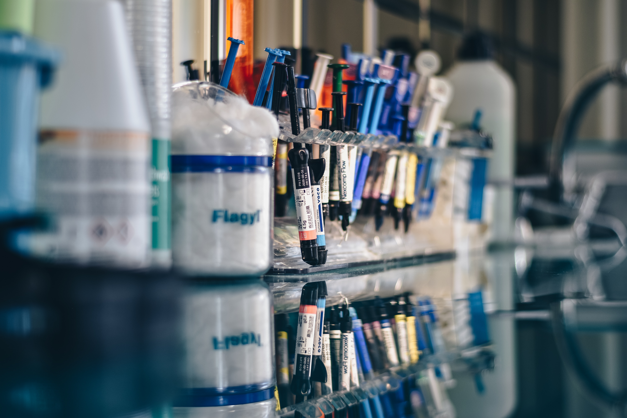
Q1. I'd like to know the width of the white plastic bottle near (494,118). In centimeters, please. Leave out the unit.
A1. 7.9

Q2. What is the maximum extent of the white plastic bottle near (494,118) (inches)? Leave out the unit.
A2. 9.4

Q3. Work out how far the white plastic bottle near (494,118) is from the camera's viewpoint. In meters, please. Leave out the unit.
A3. 1.196

